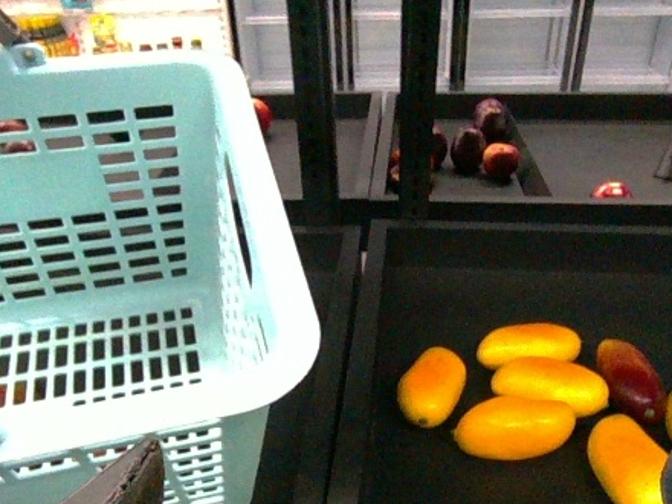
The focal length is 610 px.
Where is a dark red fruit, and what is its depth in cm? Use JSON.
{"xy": [633, 378], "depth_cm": 64.7}
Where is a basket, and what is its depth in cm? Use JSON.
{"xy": [72, 261], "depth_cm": 45.3}
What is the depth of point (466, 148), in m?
1.246
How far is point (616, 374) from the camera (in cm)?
66.0
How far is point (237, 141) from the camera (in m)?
0.332
